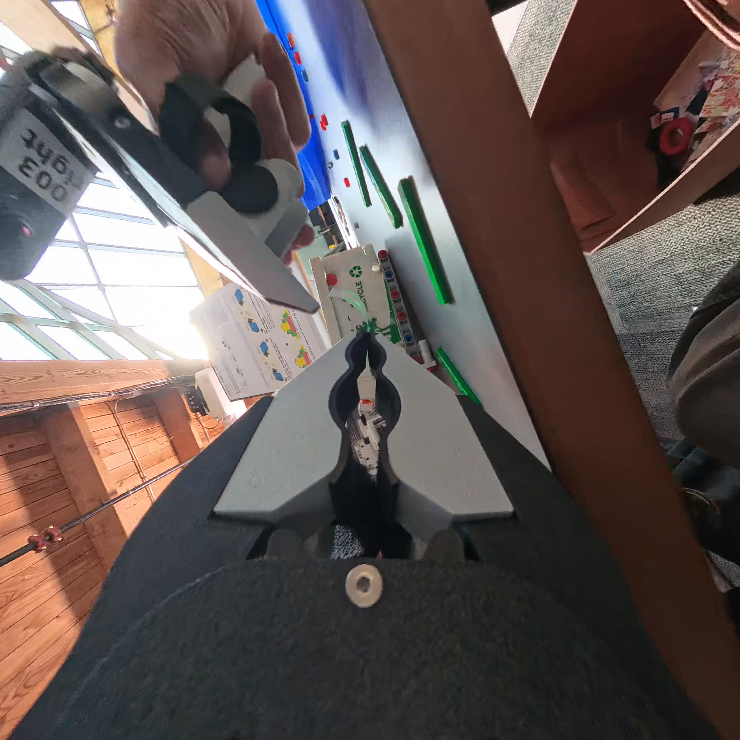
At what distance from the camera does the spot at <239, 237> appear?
about 13.7 cm

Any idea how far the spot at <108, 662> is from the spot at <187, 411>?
about 429.1 cm

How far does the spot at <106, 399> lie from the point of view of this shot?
about 284.2 cm

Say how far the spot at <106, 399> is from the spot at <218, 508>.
about 366.3 cm

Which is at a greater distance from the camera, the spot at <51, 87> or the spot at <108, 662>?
the spot at <51, 87>

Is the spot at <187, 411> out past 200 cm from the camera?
yes

